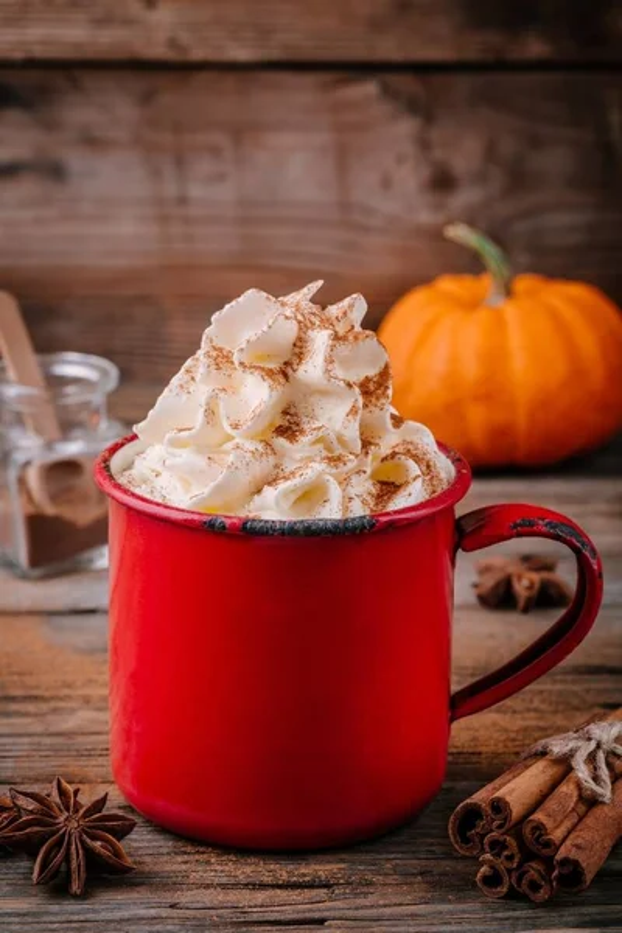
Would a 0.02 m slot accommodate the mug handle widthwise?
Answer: Nope
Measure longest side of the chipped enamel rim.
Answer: 0.078 m
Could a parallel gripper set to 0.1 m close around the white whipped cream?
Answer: Yep
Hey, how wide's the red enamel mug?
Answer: 0.113 m
